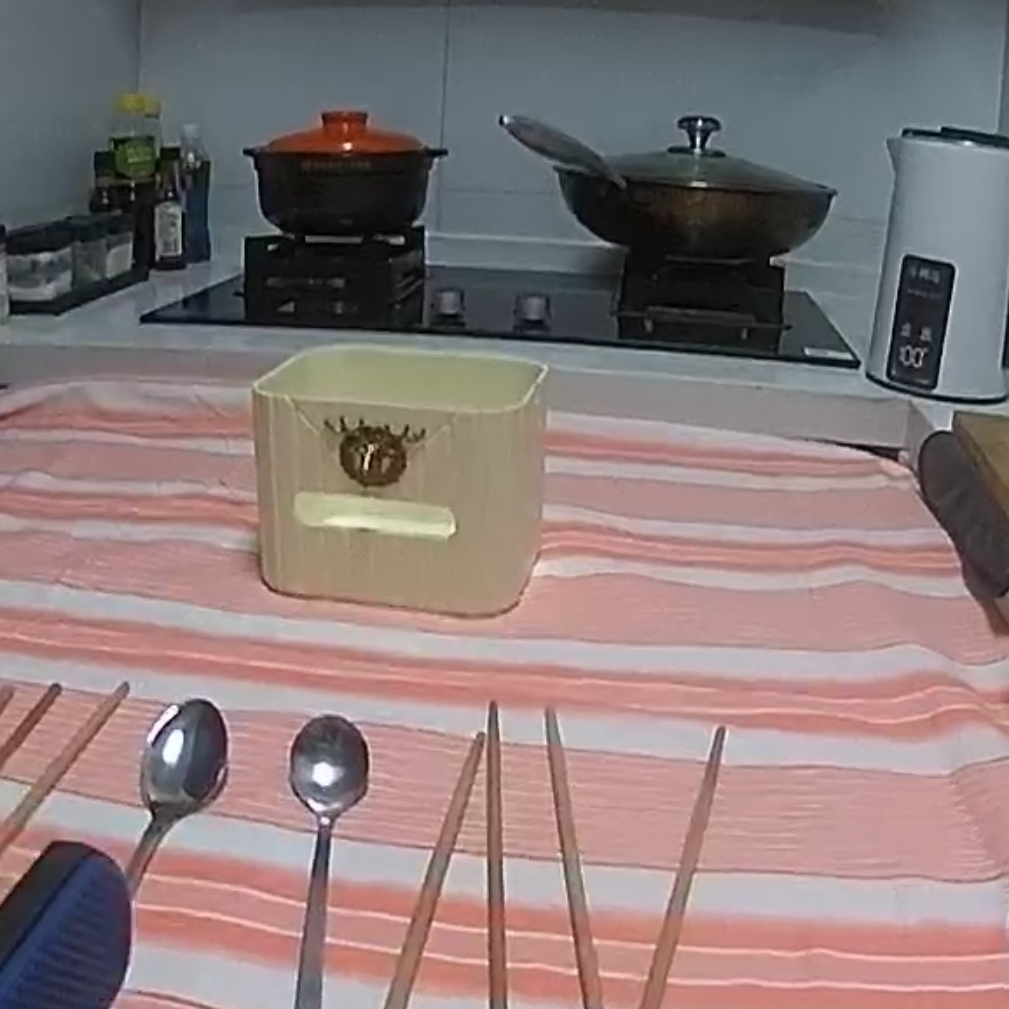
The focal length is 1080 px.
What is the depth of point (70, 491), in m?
0.765
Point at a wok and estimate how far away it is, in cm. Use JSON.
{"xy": [695, 201], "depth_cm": 106.9}
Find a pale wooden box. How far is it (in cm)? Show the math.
Pixel: (395, 461)
Edge pixels: (258, 468), (542, 489)
Apparent size = √((542 − 258)² + (489 − 468)²) = 285 px
True size ≈ 16.7 cm
Distance from the camera = focal length × true size ÷ apparent size = 1080 × 16.7 ÷ 285 = 63.3 cm
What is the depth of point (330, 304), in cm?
116.0
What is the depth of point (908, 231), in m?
0.915
